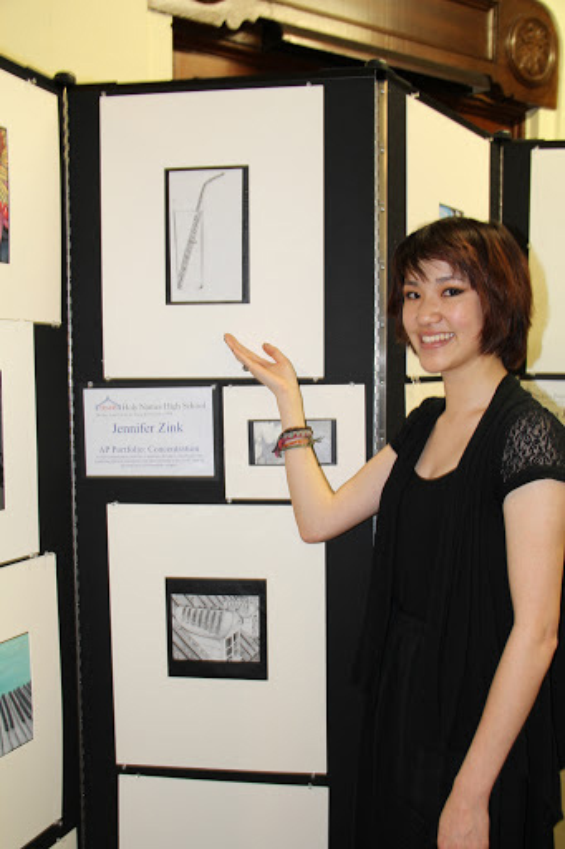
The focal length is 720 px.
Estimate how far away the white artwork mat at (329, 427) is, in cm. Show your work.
Opposite edges: (223, 442), (366, 442)
Actual span ~ 28.8 cm
Span in the image = 366 - 223 = 143 px
Distance = focal length * actual span / span in the image = 720 * 28.8 / 143 = 145.0 cm
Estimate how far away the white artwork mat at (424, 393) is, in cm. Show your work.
Opposite edges: (404, 396), (444, 396)
Actual span ~ 8.4 cm
Span in the image = 444 - 404 = 40 px
Distance = focal length * actual span / span in the image = 720 * 8.4 / 40 = 151.2 cm
